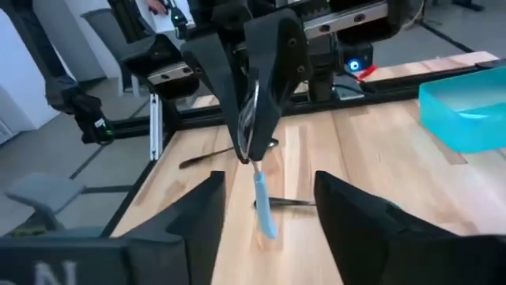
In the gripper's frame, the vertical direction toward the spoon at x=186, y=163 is down.
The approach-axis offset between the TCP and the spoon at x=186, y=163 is 373mm.
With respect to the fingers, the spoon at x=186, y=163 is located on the left.
